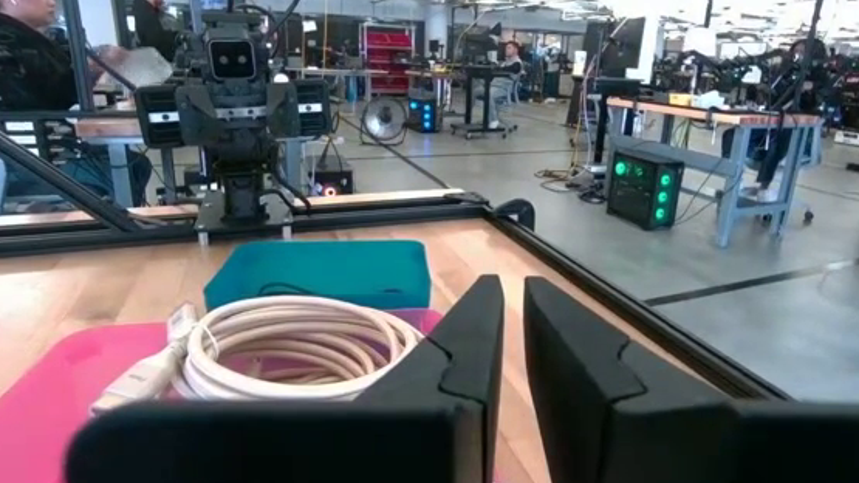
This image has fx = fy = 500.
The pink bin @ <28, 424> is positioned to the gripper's left.
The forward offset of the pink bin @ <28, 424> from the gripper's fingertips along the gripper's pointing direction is 13.2 cm.
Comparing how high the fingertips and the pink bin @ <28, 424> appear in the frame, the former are higher.
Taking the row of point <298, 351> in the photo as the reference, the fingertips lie above it.
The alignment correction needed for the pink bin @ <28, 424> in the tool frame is 26.7 cm to the left and 16.4 cm down.
